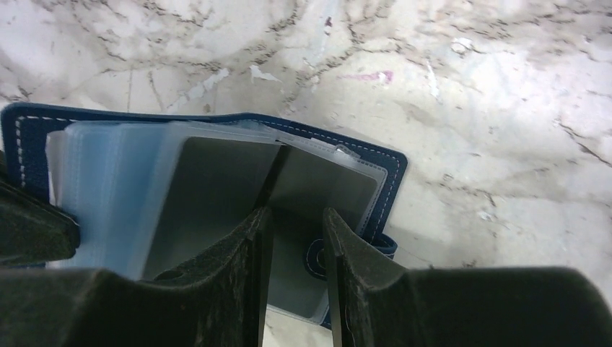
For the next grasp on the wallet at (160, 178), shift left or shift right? I'd say left.
